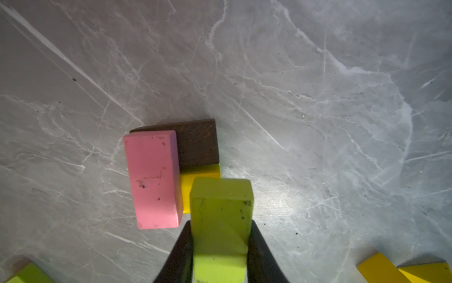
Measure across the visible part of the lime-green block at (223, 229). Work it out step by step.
Physical span ~ 2.9 cm
Opposite edges: (191, 229), (251, 229)
Span in the image = 251 - 191 = 60 px
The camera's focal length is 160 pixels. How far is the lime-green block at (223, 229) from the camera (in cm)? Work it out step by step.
Depth = focal length * physical span / span in the image = 160 * 2.9 / 60 = 7.7 cm
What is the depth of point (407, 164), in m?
0.149
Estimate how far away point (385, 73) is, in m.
0.131
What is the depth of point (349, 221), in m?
0.161
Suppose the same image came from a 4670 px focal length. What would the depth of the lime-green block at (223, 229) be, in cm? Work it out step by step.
Depth = focal length * physical span / span in the image = 4670 * 2.9 / 60 = 225.7 cm
